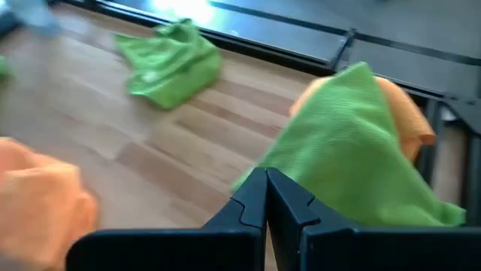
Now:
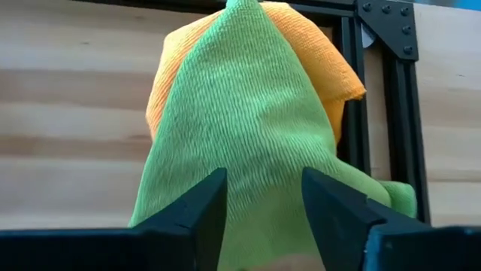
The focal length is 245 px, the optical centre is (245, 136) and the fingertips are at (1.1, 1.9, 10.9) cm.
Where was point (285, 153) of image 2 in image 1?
[363, 128]
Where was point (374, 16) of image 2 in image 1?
[459, 104]
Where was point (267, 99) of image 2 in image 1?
[360, 105]
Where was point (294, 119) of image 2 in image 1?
[373, 118]
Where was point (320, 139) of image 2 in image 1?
[387, 133]
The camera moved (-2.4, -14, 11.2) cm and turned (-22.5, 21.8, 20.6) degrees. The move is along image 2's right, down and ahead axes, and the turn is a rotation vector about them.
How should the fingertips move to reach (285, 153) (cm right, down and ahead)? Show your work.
Match in image 1: (363, 128)
Lens distortion: small
With the camera's turn undone = (363, 128) rotated by (22.5, -21.8, -20.6) degrees = (242, 5)
Shift in y = 5 - 153 = -148 px
Pixels from centre = 5 - 136 = -131 px
Depth = (focal length * move down - pixels from centre * move ahead) / shift = (245 * (-14) - (-131) * 11.2) / (-148) = (-3430 - (-1467.2)) / (-148) = -1962.8 / (-148) = 13.3 cm
Right of the camera = (x - centre x) * depth / focal length = (285 - 245) * 13.3 / 245 = 2.2 cm
Down from the camera = (y - centre y) * depth / focal length = (153 - 136) * 13.3 / 245 = 0.9 cm
From the fingertips = (right, down, depth) - fingertips = (2.2, 0.9, 13.3) - (1.1, 1.9, 10.9) = (1.1, -1.0, 2.4) cm
Between the fingers? no
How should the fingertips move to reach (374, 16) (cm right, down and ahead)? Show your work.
Match in image 1: (459, 104)
Lens distortion: small
With the camera's turn undone = (459, 104) rotated by (22.5, -21.8, -20.6) degrees = (315, -43)
Shift in x = 315 - 374 = -59 px
Pixels from centre = 315 - 245 = 70 px
Depth = (focal length * move right - pixels from centre * move ahead) / shift = (245 * (-2.4) - 70 * 11.2) / (-59) = (-588 - 784) / (-59) = -1372 / (-59) = 23.3 cm
Right of the camera: about 12.5 cm
Down from the camera: about -11.5 cm
From the fingertips = (right, down, depth) - fingertips = (12.5, -11.5, 23.3) - (1.1, 1.9, 10.9) = (11.4, -13.4, 12.4) cm
Between the fingers? no
